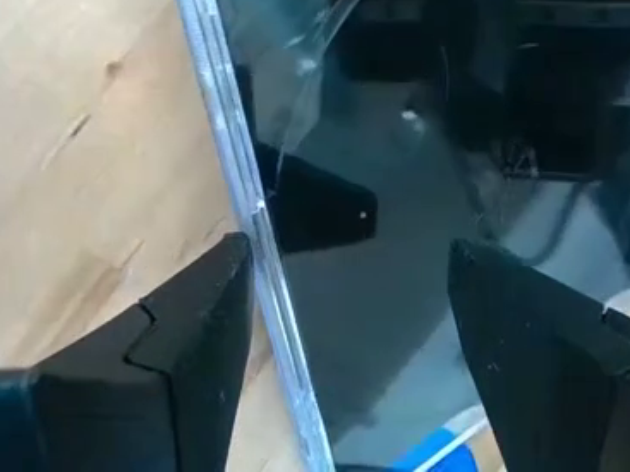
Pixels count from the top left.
Lining up the fingers on the case at (450, 127) means moving them 2 cm right and 2 cm up.
The gripper's remaining advance to be level with the case at (450, 127) is 3 cm.
